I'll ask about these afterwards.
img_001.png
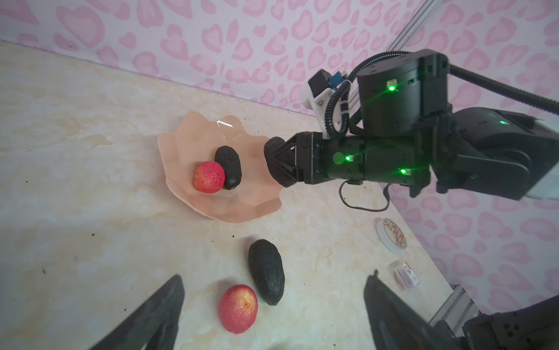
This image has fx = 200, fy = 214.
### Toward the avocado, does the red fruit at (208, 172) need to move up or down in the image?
down

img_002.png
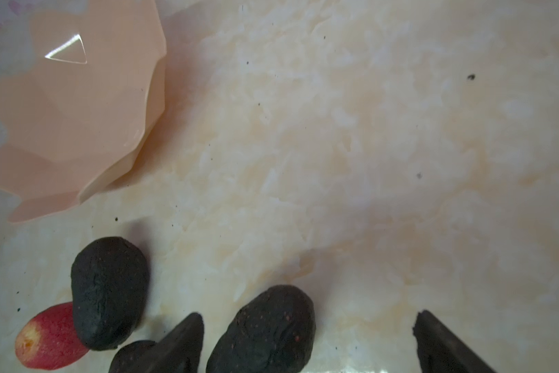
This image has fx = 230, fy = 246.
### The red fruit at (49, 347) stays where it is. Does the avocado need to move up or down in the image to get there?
down

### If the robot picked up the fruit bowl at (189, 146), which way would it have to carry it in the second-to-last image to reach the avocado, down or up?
down

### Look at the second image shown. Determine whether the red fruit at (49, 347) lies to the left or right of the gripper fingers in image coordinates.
left

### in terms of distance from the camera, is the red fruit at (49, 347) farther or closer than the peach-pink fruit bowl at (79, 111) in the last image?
closer

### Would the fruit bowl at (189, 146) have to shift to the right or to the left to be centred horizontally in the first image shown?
right

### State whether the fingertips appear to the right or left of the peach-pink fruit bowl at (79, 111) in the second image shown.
right

